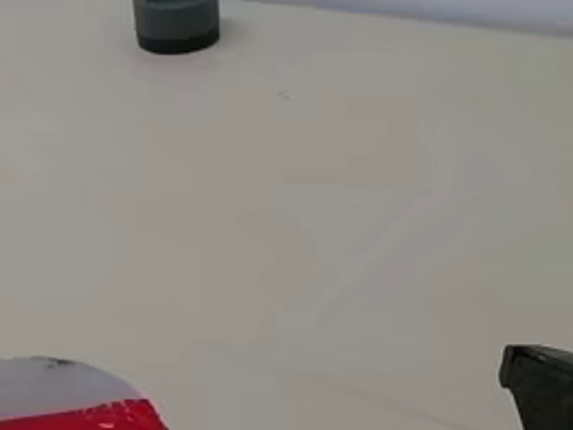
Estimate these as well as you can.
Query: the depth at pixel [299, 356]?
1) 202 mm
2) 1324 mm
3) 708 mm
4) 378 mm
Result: 4
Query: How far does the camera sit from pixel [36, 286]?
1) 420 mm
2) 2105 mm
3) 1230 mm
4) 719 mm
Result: 1
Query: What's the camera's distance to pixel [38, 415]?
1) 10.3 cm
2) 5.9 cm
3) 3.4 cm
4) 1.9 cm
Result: 1
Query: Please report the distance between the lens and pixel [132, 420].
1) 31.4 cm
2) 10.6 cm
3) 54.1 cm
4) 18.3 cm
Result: 2
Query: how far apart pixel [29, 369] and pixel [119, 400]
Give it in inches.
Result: 0.5 in
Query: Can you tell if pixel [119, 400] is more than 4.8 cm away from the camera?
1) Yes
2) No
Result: 1
